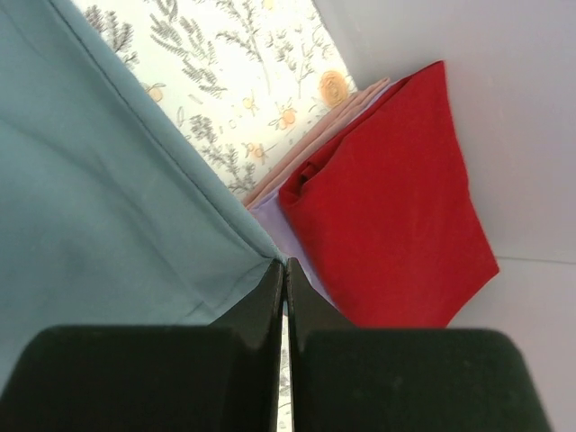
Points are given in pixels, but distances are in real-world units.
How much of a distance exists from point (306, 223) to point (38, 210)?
15.4cm

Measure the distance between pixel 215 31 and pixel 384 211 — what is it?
189 millimetres

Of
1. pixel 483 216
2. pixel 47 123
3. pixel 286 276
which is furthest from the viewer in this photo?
pixel 483 216

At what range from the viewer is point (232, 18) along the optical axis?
0.901 ft

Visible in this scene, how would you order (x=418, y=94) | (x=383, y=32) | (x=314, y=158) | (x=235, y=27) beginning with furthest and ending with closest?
(x=383, y=32)
(x=418, y=94)
(x=235, y=27)
(x=314, y=158)

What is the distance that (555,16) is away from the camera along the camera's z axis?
0.25 m

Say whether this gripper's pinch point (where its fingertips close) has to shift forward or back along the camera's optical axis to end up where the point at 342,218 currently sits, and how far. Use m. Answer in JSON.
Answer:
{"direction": "forward", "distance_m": 0.088}

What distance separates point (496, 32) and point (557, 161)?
13.0 cm

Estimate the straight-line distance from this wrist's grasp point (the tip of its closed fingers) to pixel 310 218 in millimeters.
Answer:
78

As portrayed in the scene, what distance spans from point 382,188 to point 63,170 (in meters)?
0.22

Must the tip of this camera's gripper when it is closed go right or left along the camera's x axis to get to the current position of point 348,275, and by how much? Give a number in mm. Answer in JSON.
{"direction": "right", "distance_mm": 43}

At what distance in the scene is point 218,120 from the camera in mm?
269

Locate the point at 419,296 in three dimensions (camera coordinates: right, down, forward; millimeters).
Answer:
(117, 68, 313)

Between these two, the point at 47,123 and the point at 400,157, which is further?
the point at 400,157

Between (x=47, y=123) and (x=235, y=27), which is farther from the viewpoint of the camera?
(x=235, y=27)

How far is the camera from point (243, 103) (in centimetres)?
28.2

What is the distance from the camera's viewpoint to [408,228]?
0.990 feet

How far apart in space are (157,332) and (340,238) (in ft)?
0.68

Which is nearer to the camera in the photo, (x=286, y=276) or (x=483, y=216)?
(x=286, y=276)

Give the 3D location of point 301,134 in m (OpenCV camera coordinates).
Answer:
(0.012, -0.077, 0.319)

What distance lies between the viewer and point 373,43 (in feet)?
1.13

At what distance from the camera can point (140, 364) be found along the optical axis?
32mm

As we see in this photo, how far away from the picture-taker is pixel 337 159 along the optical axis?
0.795 feet

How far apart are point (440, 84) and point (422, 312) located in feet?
0.68

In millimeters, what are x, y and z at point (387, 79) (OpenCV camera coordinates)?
(97, -137, 343)

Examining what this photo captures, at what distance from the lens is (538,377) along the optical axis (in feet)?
1.06

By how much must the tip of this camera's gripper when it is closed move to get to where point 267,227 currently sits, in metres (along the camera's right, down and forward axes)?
(-0.013, -0.014, 0.100)
